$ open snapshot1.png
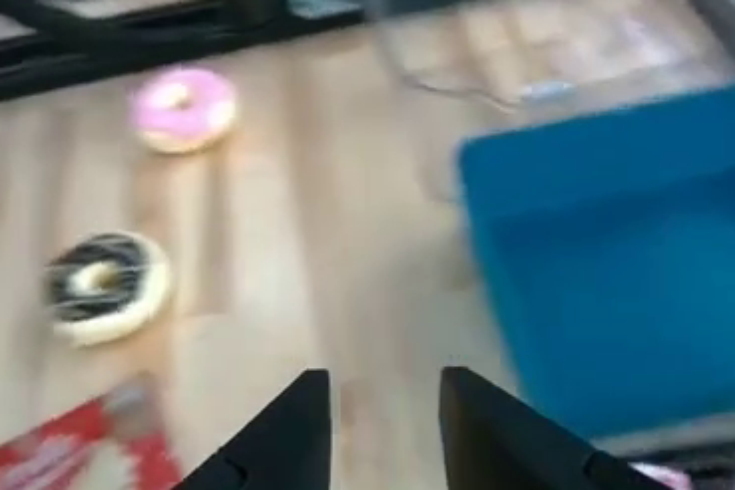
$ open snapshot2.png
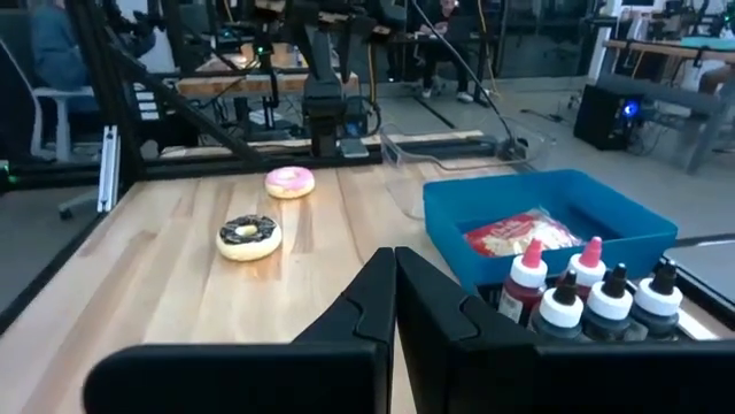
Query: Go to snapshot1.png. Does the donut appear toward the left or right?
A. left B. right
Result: A
